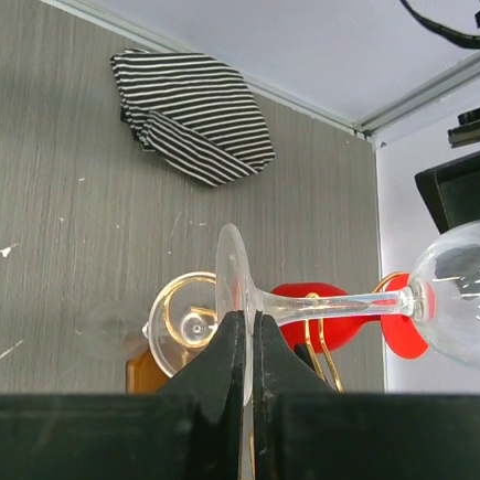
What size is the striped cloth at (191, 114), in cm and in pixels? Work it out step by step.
Real span: about 19.3 cm
Endpoints: (171, 53), (215, 185)
Span in pixels = sqrt((215 - 171)^2 + (185 - 53)^2) = 139 px
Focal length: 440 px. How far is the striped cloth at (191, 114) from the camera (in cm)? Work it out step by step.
Depth = focal length * real span / span in pixels = 440 * 19.3 / 139 = 61.1 cm
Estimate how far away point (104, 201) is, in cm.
52.9
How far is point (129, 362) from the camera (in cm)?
50.8
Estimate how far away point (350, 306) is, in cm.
18.0
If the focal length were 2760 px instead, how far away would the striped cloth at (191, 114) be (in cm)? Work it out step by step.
Depth = focal length * real span / span in pixels = 2760 * 19.3 / 139 = 383.2 cm
